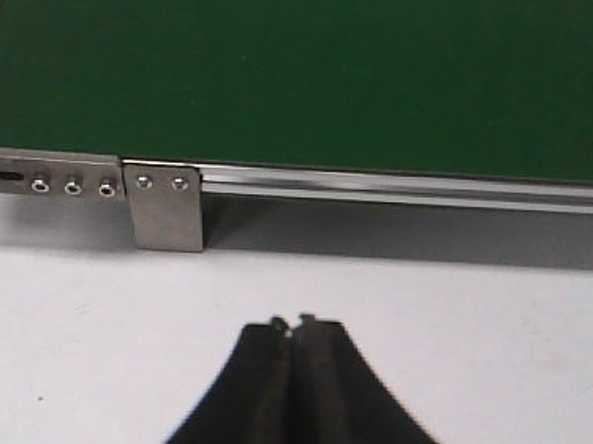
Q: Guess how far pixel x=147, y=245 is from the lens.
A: 38.6 centimeters
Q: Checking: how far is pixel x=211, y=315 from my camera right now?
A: 37.4 centimeters
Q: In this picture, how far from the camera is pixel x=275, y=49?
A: 37.8 centimeters
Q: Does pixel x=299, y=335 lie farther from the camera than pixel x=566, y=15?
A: no
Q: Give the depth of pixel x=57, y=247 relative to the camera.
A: 38.9 centimeters
